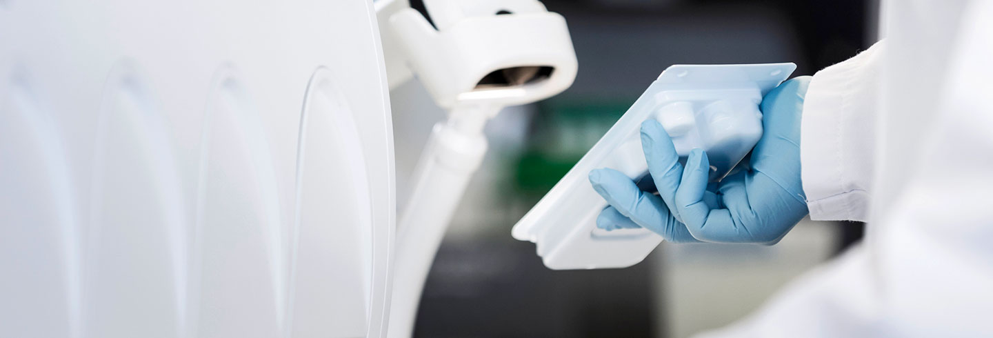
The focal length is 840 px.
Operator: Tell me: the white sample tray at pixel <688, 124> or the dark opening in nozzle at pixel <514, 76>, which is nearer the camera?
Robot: the white sample tray
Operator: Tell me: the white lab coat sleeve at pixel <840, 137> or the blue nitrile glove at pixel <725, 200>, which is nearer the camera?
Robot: the white lab coat sleeve
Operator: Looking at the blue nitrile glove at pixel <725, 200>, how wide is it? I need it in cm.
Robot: about 9.3 cm
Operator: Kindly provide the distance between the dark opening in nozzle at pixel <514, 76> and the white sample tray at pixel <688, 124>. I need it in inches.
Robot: about 6.0 in
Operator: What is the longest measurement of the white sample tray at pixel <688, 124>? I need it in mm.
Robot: about 202 mm
